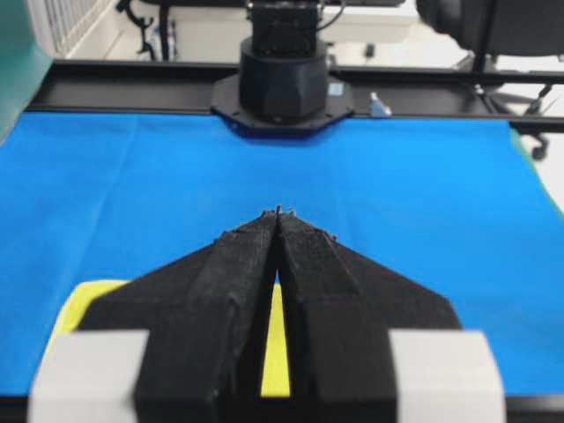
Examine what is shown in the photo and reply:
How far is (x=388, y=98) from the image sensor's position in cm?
88.3

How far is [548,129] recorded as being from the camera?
817mm

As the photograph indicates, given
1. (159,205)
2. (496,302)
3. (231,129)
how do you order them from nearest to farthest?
(496,302) → (159,205) → (231,129)

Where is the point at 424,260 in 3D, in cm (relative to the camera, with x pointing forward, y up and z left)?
(13.3, -1.2, -3.6)

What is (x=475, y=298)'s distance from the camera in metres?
0.107

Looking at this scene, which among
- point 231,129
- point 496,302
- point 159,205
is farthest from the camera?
point 231,129

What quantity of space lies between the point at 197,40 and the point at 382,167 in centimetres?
102.9

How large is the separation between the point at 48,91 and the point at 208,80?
25.1cm

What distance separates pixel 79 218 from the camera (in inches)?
23.90

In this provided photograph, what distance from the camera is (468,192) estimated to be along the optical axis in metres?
0.656

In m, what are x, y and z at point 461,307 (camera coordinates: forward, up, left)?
(0.113, -0.020, -0.038)

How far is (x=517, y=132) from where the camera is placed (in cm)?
81.8

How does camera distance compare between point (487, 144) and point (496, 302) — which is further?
point (487, 144)

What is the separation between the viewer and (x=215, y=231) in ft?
1.925

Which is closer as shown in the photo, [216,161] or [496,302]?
[496,302]

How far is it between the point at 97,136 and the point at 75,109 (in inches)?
3.60

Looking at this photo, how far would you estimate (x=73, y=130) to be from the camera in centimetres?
77.6

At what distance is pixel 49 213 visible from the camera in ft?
2.009

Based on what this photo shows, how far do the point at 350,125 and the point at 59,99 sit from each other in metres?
0.442

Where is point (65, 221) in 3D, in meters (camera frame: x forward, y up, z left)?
(0.600, -0.015, 0.221)

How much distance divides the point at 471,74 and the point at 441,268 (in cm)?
89.6

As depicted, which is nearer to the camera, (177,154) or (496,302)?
(496,302)

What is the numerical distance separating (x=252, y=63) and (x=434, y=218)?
0.323 metres
